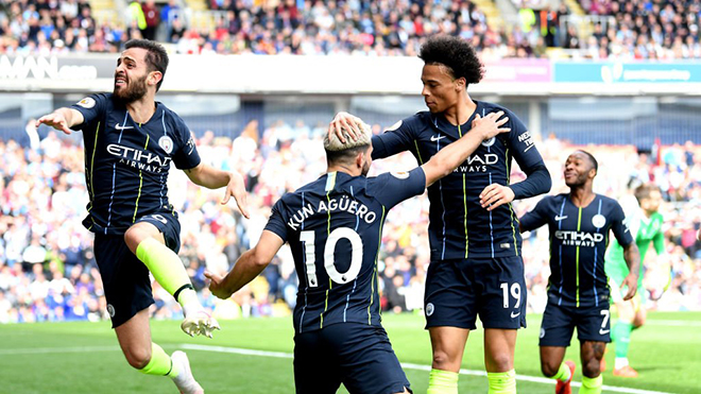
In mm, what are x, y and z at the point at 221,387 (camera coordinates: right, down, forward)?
(-1284, 1891, 20906)

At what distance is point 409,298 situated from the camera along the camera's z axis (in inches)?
1794

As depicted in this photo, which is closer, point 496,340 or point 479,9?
point 496,340

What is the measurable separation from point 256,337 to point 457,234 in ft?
68.2

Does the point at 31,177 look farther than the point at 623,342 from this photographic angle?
Yes

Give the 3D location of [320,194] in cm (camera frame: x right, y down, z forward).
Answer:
(-14, -1, 998)

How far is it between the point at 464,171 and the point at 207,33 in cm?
3947

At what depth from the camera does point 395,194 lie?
10.4 meters

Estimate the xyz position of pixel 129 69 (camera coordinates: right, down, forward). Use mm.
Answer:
(-1430, -823, 13570)

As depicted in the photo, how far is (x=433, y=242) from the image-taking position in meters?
13.0

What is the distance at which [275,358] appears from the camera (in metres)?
26.6

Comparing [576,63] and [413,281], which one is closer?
[413,281]

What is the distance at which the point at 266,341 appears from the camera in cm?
3183

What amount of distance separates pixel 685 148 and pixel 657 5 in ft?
18.5

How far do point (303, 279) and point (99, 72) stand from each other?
38.7 meters

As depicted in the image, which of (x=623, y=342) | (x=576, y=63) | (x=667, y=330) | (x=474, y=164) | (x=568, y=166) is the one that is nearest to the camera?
(x=474, y=164)

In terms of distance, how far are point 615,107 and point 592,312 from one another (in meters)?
41.9

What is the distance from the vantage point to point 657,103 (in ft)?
195

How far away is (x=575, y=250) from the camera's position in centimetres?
1739

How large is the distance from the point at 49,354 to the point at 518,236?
15.7 m

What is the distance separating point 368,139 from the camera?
10.2 metres

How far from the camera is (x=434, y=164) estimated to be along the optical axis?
440 inches

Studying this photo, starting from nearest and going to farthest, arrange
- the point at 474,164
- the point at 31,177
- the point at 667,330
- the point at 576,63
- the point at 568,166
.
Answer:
the point at 474,164 < the point at 568,166 < the point at 667,330 < the point at 31,177 < the point at 576,63
